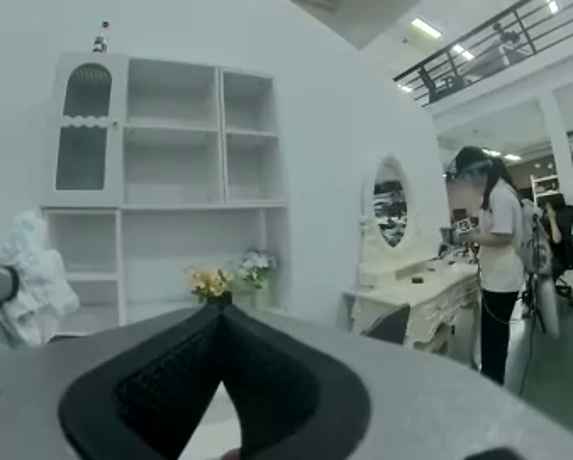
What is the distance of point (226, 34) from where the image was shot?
3.972ft

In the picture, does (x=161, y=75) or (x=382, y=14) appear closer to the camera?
(x=161, y=75)

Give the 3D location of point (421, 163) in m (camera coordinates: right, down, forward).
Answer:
(1.193, -0.530, 2.160)

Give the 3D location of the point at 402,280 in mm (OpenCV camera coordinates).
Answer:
(752, 338, 1687)

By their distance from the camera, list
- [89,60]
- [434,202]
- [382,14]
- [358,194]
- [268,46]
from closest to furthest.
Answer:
[89,60] → [268,46] → [358,194] → [434,202] → [382,14]

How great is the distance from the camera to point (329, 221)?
5.165 feet

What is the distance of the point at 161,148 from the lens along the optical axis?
107.0 cm

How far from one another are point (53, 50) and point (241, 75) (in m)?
0.968

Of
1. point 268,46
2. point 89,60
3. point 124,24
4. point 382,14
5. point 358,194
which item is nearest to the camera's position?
point 89,60

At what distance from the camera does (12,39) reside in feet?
1.845

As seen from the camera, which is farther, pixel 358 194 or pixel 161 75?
pixel 358 194

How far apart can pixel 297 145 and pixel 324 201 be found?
0.368 m

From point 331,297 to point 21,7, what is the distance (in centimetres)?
244.2

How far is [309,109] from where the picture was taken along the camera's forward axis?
4.946ft

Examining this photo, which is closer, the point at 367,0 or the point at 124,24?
the point at 124,24

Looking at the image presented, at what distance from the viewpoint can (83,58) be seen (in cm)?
65.8

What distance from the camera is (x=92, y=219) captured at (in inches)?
35.68

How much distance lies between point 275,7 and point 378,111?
1.111 m

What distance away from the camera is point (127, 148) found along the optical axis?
983 millimetres

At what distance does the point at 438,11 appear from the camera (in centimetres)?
381.3

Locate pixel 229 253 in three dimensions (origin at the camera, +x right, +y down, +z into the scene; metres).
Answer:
(-0.277, 0.123, 1.266)

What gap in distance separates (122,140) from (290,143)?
0.916m

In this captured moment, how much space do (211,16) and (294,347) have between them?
174.3 cm
